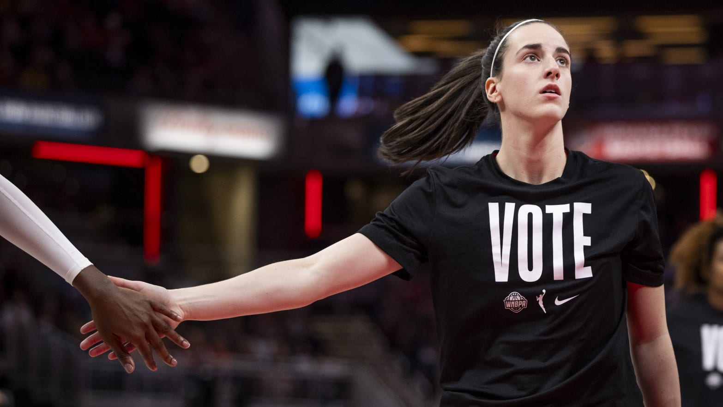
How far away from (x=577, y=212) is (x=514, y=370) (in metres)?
0.49

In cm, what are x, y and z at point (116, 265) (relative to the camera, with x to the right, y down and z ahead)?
(-430, 109, 1514)

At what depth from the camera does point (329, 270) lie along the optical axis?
8.46 ft

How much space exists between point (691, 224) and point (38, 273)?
14.2 meters

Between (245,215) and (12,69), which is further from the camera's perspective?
(245,215)

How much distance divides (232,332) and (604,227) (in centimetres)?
1237

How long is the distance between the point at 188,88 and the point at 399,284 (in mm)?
5962

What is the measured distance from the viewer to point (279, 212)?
20.8 meters

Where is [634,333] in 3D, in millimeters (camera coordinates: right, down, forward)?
(825, 393, 2605)

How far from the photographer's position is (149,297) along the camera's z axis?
2695mm

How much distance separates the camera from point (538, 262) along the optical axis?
2.43m

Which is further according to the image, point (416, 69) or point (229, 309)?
point (416, 69)

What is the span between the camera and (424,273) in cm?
1897

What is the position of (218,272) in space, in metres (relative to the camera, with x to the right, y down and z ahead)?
(-3.07, 1.48, 18.52)

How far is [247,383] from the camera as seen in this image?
11.6 metres

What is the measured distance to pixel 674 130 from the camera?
58.2 ft

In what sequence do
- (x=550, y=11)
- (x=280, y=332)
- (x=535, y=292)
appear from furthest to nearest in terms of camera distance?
(x=550, y=11), (x=280, y=332), (x=535, y=292)

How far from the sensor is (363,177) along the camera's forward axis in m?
21.7

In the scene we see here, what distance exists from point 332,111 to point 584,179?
54.9 feet

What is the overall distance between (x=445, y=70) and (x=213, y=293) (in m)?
1.63

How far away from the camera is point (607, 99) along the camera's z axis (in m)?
18.6

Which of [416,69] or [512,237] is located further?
[416,69]

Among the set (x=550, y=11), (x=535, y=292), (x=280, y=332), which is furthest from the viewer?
(x=550, y=11)
